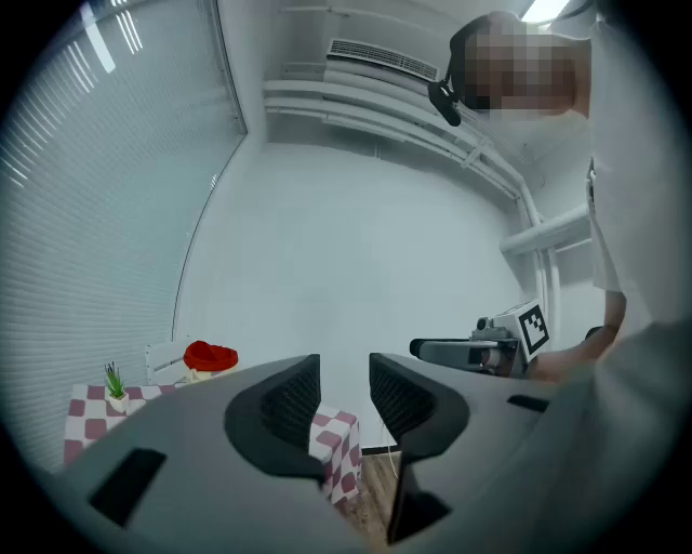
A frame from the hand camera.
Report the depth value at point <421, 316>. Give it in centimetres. Somewhere near 119.7 centimetres.
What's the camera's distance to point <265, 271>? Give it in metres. I'd say 1.073 metres.
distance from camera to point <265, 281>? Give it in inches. Depth: 41.8 inches.
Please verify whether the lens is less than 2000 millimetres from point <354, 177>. Yes
